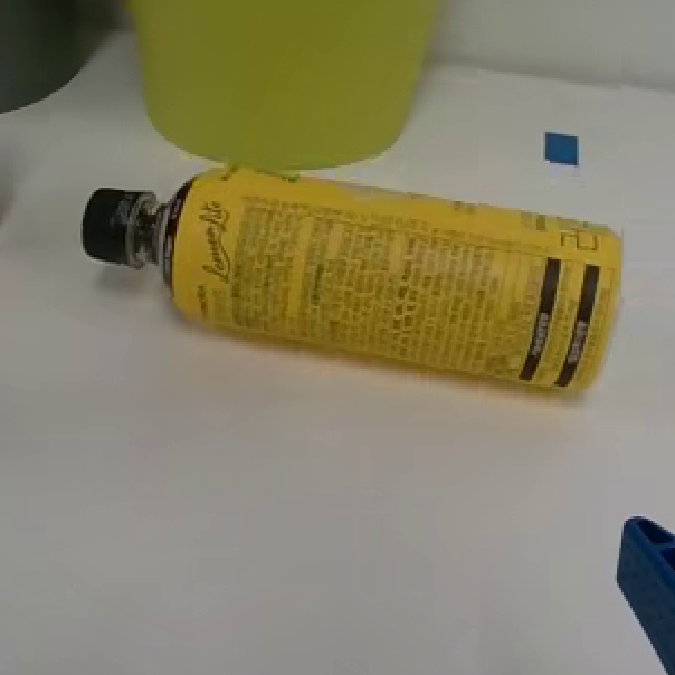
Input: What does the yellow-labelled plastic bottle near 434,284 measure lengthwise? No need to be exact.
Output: approx. 8 inches
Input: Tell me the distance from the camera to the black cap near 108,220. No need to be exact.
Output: approx. 14 inches
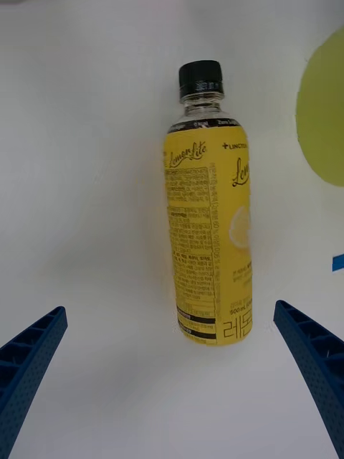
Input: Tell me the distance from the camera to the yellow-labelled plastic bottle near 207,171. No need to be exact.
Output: approx. 7 inches
